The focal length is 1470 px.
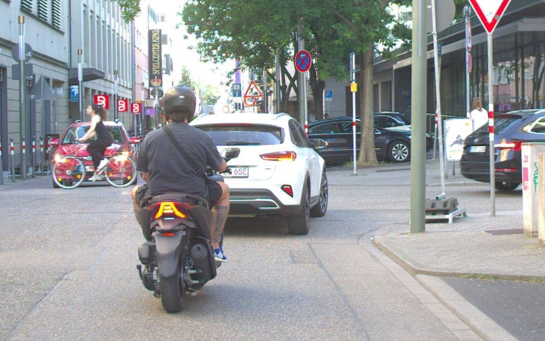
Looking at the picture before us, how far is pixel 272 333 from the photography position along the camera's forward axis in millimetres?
10231

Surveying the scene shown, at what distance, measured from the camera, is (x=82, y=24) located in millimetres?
76021

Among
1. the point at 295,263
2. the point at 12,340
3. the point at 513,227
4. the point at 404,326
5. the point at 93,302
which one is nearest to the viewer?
the point at 12,340

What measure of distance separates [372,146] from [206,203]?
2905cm

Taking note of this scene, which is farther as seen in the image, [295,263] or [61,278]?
[295,263]

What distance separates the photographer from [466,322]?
35.8 feet

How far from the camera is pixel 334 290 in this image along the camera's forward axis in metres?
12.6

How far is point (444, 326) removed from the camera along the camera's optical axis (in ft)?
35.1

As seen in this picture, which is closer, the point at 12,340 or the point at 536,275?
the point at 12,340

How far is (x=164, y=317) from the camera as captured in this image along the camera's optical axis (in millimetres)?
10864

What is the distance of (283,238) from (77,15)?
51.2 metres

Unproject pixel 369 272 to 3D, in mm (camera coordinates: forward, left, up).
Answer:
(14180, -941, -976)

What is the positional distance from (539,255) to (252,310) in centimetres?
444

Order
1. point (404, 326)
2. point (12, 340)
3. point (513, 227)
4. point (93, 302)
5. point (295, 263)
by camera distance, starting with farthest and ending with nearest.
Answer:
1. point (513, 227)
2. point (295, 263)
3. point (93, 302)
4. point (404, 326)
5. point (12, 340)

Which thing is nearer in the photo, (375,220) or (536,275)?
(536,275)

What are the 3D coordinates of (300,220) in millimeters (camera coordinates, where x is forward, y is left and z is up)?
(17703, -342, -598)

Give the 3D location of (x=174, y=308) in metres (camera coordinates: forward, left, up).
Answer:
(10.64, 0.71, -0.99)

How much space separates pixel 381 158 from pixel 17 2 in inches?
599

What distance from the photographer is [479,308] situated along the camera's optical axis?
11.4 m

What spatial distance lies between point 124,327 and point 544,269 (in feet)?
15.2

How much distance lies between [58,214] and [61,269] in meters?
8.17

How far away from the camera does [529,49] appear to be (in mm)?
49008

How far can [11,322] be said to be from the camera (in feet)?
34.6
